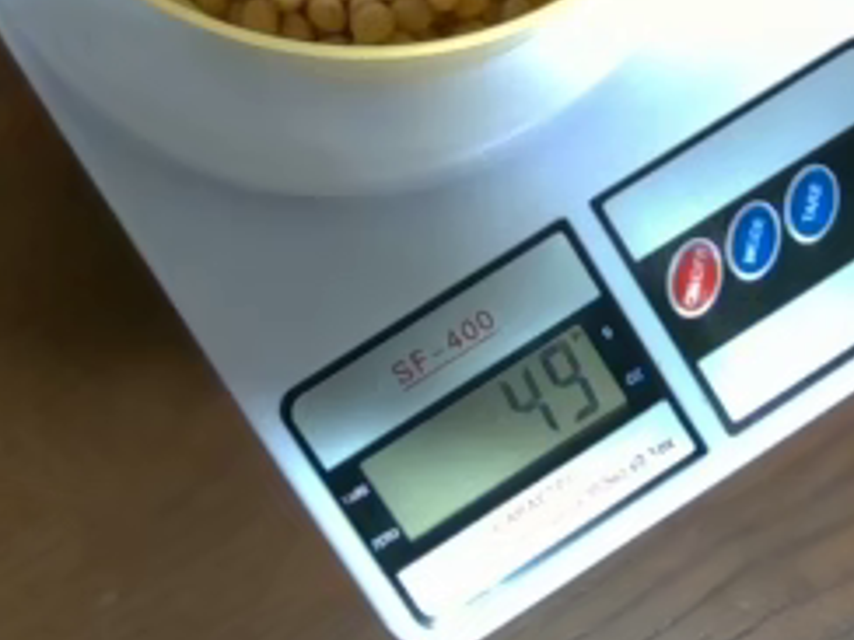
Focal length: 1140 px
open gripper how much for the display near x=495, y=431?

18 millimeters

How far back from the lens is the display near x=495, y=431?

225 millimeters

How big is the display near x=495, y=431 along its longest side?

52 millimeters

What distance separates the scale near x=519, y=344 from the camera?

225 millimeters

